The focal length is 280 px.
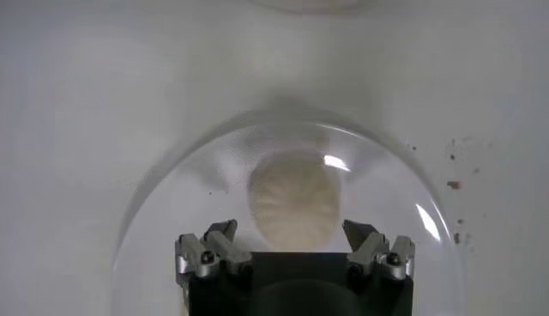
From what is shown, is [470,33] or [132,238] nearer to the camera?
[132,238]

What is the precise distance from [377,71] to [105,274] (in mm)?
324

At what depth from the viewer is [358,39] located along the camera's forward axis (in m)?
0.287

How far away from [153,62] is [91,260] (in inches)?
7.46

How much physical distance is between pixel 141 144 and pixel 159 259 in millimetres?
105

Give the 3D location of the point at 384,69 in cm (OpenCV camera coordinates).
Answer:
(11.1, -9.2, 28.9)

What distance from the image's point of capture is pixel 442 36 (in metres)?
0.298

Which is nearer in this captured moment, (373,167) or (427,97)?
(373,167)

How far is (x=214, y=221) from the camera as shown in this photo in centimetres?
25.7

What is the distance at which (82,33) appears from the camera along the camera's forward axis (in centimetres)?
26.1

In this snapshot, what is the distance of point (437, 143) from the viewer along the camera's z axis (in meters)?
0.292

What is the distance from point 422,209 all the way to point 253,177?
6.31 inches

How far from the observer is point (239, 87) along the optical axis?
272mm

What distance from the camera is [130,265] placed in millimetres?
239

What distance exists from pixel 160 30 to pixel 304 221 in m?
0.227

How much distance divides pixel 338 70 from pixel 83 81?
0.243 meters

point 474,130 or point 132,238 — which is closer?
point 132,238

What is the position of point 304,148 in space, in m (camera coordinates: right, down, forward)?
(0.025, -0.009, 0.260)

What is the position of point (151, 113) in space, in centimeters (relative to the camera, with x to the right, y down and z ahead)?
(-11.8, -4.3, 26.2)

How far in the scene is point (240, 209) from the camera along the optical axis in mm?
259

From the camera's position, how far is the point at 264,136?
0.255 m
